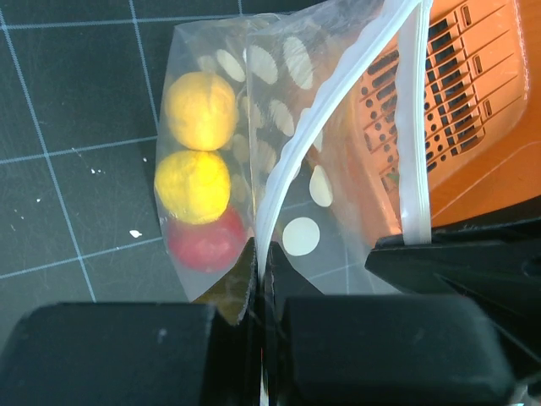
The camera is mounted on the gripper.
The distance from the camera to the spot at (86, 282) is 35.0 cm.
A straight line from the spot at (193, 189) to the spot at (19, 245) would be 19.9 cm long.
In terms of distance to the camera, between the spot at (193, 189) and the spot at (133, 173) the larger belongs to the spot at (133, 173).
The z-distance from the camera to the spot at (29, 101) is 29.4 cm.
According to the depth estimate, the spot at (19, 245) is 32.0 cm from the camera.
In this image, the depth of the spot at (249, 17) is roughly 33.9 cm.
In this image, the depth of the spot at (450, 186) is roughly 44.1 cm.
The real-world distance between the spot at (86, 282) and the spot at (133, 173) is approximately 12.7 cm.
